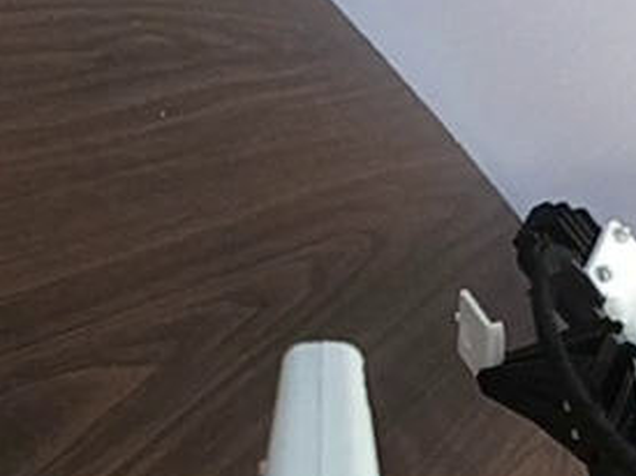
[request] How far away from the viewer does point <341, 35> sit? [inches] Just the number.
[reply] 28.4
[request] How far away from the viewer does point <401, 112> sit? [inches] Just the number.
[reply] 27.4
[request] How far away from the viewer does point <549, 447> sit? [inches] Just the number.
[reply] 19.9
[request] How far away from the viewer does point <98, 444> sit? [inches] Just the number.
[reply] 11.4
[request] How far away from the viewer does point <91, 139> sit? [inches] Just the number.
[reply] 15.9
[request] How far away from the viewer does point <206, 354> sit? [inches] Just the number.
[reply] 14.1
